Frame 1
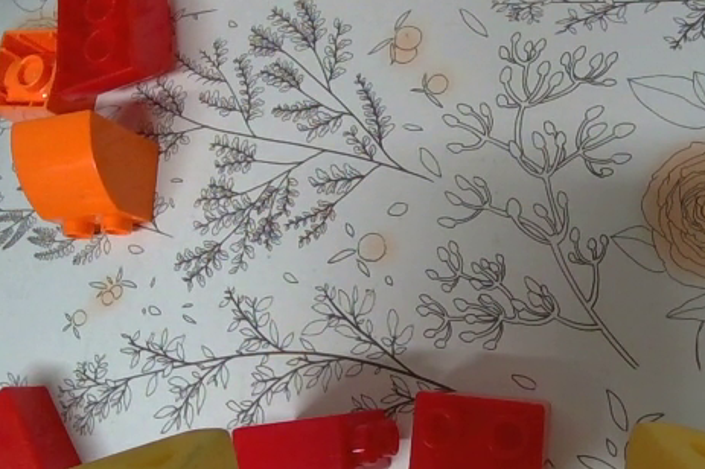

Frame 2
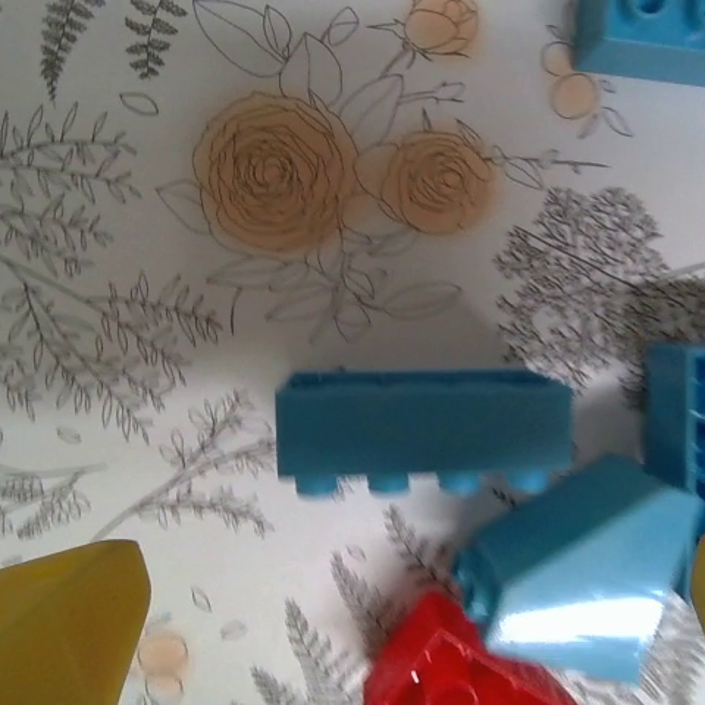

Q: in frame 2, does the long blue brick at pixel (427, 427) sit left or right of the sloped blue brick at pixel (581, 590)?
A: Left.
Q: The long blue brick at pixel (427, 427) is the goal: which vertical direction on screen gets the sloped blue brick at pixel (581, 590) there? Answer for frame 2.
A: Up.
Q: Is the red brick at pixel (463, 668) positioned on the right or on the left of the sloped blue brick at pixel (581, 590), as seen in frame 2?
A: Left.
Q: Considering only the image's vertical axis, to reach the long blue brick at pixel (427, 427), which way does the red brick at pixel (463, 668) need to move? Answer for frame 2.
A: Up.
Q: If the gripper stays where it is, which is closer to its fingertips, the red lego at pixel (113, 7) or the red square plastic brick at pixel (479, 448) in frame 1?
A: The red square plastic brick.
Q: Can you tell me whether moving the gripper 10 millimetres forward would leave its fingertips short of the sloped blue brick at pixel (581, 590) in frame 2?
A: Yes.
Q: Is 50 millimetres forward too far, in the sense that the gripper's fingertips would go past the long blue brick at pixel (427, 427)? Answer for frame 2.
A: Yes.
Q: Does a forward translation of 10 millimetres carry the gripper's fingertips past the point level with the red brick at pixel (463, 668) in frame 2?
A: No.
